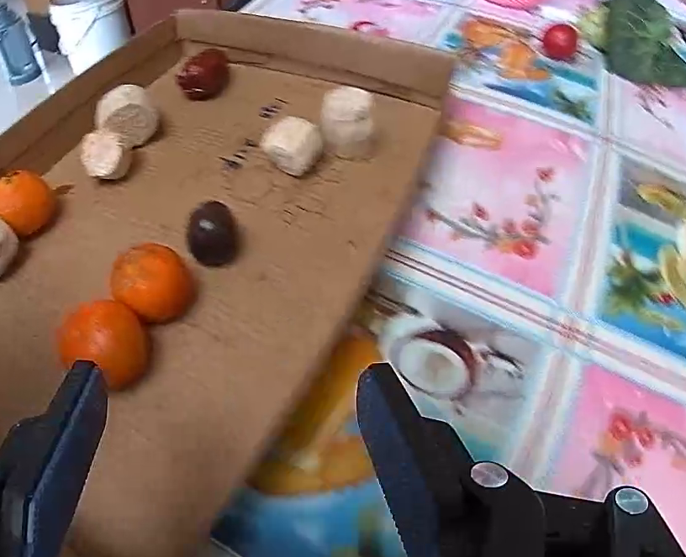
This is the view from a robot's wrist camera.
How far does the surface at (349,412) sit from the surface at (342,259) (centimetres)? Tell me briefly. The estimated distance from the surface at (349,412) to the surface at (342,259) is 7.0 centimetres.
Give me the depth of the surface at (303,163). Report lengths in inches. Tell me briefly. Seen from the camera, the surface at (303,163) lies at a depth of 9.5 inches.
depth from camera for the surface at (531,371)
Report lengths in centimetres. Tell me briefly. In this image, the depth of the surface at (531,371) is roughly 19.4 centimetres.
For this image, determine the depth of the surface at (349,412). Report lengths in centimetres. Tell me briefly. The surface at (349,412) lies at roughly 18.3 centimetres from the camera.
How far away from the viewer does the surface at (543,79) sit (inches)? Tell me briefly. Along the camera's viewing axis, the surface at (543,79) is 13.1 inches out.
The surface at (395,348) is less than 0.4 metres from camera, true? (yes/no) Yes.
